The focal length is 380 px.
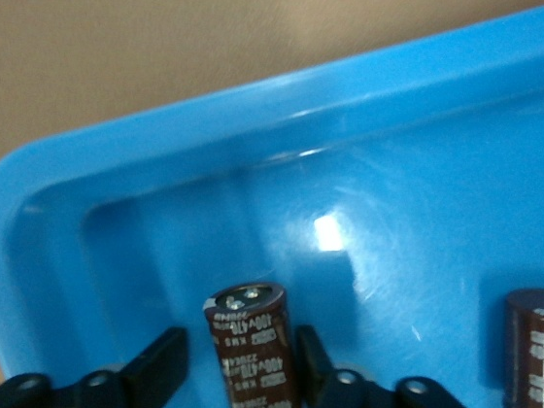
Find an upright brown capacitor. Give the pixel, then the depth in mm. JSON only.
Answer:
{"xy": [255, 363], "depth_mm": 122}

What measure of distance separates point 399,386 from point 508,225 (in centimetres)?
8.4

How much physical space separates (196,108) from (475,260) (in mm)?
122

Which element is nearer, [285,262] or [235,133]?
[235,133]

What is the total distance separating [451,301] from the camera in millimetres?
153

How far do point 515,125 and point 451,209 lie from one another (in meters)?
0.039

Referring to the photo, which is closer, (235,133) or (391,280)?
(235,133)

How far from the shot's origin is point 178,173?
0.437ft

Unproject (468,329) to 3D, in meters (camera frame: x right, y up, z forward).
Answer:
(0.081, -0.052, 0.154)

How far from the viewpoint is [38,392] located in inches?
3.96

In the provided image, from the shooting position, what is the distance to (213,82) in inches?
5.51

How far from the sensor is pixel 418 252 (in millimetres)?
150

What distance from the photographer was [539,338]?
0.430 ft

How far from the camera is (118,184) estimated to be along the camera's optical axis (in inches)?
4.99

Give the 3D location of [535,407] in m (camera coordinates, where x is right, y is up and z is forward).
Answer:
(0.094, -0.073, 0.134)

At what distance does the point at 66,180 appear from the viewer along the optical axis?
111 mm

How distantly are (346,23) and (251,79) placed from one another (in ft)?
0.133

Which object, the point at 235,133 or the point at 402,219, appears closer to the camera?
the point at 235,133
